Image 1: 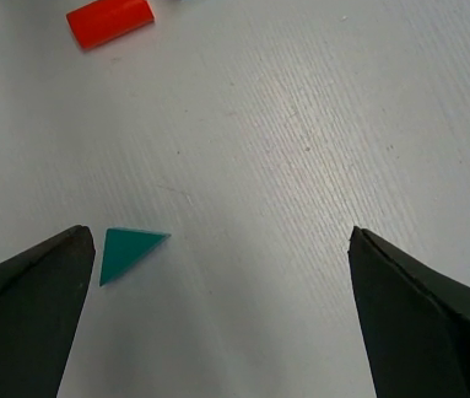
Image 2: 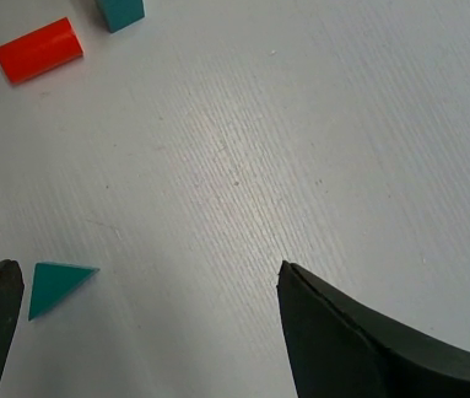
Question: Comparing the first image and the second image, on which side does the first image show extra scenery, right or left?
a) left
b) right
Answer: a

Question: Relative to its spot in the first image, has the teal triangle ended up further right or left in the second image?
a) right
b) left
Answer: b

